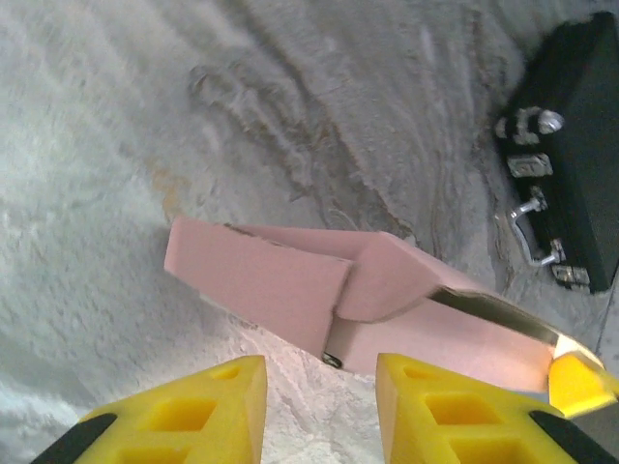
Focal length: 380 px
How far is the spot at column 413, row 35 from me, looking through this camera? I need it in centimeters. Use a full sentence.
The camera is separated from the spot at column 413, row 35 by 32.3 centimeters.
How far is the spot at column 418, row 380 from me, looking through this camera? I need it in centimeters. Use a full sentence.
The camera is separated from the spot at column 418, row 380 by 7.5 centimeters.
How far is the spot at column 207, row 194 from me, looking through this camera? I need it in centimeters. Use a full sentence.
The camera is separated from the spot at column 207, row 194 by 22.6 centimeters.
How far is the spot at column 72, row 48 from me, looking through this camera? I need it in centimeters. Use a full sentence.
The camera is separated from the spot at column 72, row 48 by 17.9 centimeters.
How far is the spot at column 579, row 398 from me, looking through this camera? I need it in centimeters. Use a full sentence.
The camera is separated from the spot at column 579, row 398 by 20.2 centimeters.
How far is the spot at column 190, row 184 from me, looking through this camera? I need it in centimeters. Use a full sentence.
The camera is separated from the spot at column 190, row 184 by 21.9 centimeters.
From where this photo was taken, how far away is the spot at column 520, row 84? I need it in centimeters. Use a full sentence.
From the look of it, the spot at column 520, row 84 is 44.1 centimeters from the camera.
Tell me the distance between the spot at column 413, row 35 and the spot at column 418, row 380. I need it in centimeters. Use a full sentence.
The Euclidean distance from the spot at column 413, row 35 to the spot at column 418, row 380 measures 32.5 centimeters.
